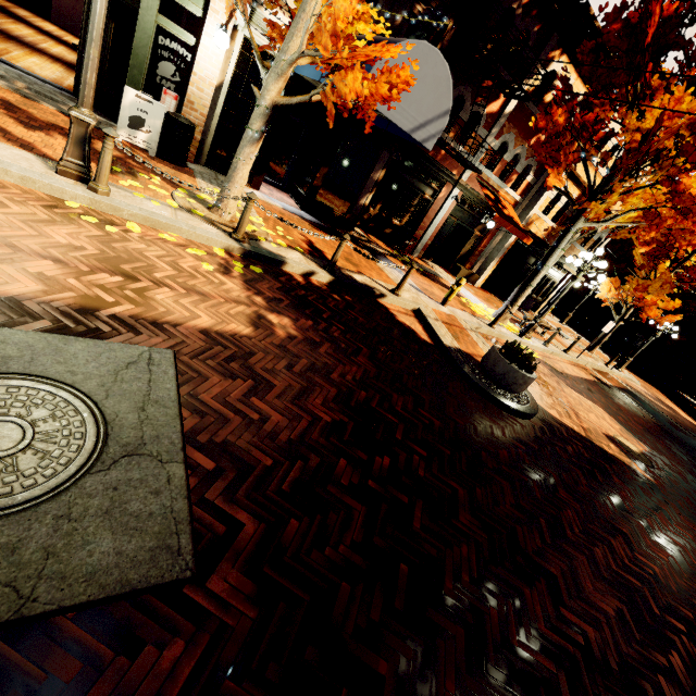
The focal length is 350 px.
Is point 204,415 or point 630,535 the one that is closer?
point 204,415

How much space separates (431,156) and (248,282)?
10.5 meters

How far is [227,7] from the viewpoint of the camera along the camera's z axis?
603 cm

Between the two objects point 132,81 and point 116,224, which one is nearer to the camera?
point 116,224

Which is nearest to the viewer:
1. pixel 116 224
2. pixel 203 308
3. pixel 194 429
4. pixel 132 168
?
pixel 194 429

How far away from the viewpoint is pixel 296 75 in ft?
28.3

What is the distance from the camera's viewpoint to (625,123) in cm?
902

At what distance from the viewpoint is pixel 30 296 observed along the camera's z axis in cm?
305

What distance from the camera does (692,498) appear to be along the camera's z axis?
8.09 m

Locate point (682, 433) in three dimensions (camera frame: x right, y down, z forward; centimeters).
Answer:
(1401, 358, 1458)

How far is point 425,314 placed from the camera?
27.8 ft

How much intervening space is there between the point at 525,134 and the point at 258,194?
11134mm

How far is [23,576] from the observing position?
1.67 m

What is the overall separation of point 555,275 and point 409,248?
10660 mm

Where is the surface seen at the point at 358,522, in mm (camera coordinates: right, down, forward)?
(86, 1451, 2893)

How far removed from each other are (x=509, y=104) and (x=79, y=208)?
14.0 metres

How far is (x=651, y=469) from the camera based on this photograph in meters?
8.32

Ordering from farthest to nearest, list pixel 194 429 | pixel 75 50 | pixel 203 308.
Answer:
1. pixel 75 50
2. pixel 203 308
3. pixel 194 429

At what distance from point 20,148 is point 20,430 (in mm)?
4943

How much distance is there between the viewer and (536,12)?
434 inches

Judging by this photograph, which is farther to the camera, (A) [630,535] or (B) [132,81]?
(B) [132,81]

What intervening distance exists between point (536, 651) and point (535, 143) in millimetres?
13712

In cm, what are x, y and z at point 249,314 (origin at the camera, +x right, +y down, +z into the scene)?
(-131, -44, 464)
